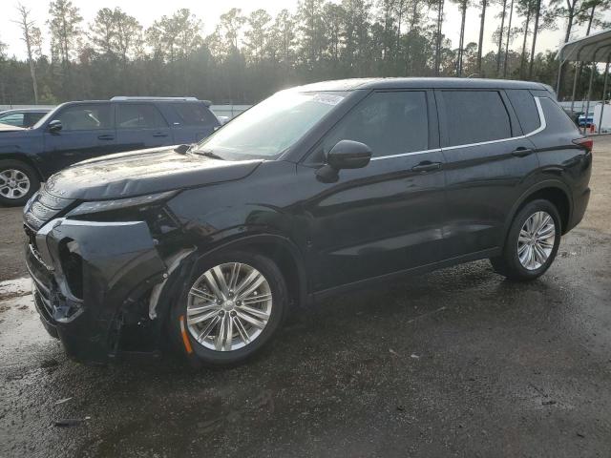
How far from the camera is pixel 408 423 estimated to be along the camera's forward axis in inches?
105

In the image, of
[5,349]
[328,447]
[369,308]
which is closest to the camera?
[328,447]

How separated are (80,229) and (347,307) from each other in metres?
2.31

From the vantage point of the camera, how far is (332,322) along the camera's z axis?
12.9 feet

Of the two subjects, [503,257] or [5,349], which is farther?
[503,257]

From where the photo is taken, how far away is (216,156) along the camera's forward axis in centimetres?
369

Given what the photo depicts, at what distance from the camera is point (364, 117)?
3.63 m

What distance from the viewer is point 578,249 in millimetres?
5973

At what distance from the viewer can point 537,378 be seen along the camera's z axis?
10.2ft

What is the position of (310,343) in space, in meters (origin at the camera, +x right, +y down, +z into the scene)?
(0.04, 0.82, 3.59)

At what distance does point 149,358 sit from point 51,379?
78 centimetres

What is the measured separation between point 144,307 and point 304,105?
196 cm

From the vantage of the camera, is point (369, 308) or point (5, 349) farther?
point (369, 308)

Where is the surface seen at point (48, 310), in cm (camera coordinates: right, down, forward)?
(-151, 48, 291)

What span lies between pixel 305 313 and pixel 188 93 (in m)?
76.8

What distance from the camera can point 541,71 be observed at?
6272 cm

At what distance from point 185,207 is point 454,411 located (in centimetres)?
190

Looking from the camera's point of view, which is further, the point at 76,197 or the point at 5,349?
the point at 5,349

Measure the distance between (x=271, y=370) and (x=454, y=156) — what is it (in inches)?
86.7

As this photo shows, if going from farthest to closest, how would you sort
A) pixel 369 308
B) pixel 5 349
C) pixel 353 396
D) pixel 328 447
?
pixel 369 308
pixel 5 349
pixel 353 396
pixel 328 447

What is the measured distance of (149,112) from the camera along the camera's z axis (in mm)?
9539

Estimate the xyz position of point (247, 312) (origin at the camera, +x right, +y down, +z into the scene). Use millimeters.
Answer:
(-375, 542, 3221)

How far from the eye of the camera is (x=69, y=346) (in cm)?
273
